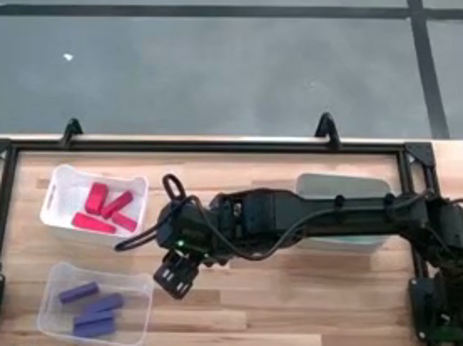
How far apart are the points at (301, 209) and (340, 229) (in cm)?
5.4
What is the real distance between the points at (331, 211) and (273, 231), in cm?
8.0
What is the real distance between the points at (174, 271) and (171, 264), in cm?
1.1
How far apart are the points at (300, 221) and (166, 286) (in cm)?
23.2
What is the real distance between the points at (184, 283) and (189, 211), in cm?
15.8
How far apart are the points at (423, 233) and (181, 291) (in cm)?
34.2
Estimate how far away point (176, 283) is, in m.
0.79
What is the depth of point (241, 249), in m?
0.67
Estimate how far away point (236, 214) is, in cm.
84.8
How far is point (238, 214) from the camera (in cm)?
85.0
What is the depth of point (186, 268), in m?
0.80
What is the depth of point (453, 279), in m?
0.82
